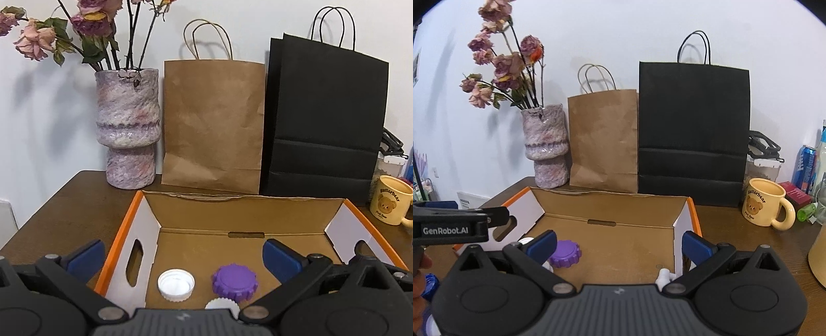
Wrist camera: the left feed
1. how far behind the white cap located at [176, 284], depth-wise, is pixel [5, 159]?
Options: 16.0 cm | 33.6 cm
33.6 cm
2. How far back from the lens is the brown paper bag located at [212, 125]?
Options: 48.3 cm | 81.7 cm
48.3 cm
3. Estimate how far from the lens pixel [162, 185] is.
Options: 51.9 cm | 28.7 cm
51.9 cm
4. How far from the camera would you say pixel [144, 138] is?
Options: 44.9 cm | 25.2 cm
44.9 cm
5. What's the distance from my viewpoint to pixel [288, 49]?
Options: 26.5 cm | 58.3 cm | 39.3 cm
39.3 cm
